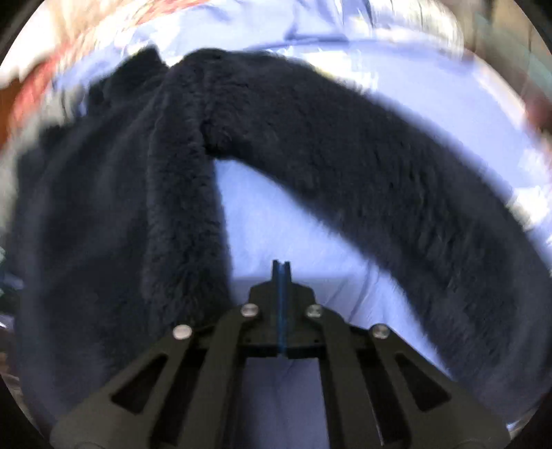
- Find the real distance, not the image one, between the bare blanket located at (276, 221) and the spot at (242, 345). [centimeters] Just the number.
= 9.7
- Which is at a greater distance from the camera, the spot at (242, 345) or the spot at (185, 94)?
= spot at (185, 94)
- Compute the depth of the spot at (254, 313) in camera coordinates. [centimeters] Just the number.
= 7.7
- Depth reading at the bare blanket located at (276, 221), in centimeters? Just the number.
= 15.1
